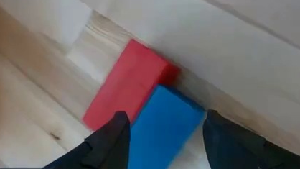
forward reach from the fingertips to the blue block at pixel <160, 138>: 0.5in.
TCP centering move for the blue block at pixel <160, 138>: Left: 0.1in, down: 0.6in.
